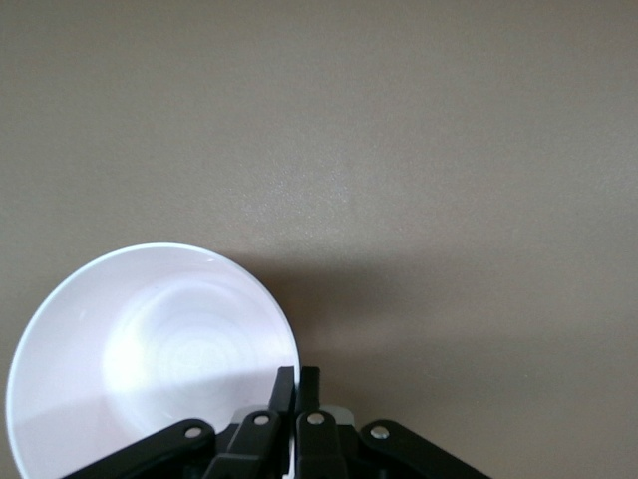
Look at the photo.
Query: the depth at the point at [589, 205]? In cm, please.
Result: approx. 20.0 centimetres
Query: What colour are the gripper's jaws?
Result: Mostly black
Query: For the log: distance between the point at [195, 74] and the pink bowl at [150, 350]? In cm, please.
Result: approx. 13.8 centimetres
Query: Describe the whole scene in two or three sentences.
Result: A pale, nearly white bowl or cup sits open toward the camera at the lower left, with the jaws of a gripper closed at its right edge. Behind it is a plain, smooth greyish-beige surface. A soft dark shadow falls to the right of the bowl.
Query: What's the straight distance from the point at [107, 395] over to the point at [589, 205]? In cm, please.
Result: approx. 25.4 centimetres
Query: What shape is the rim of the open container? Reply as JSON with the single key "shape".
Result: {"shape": "round"}
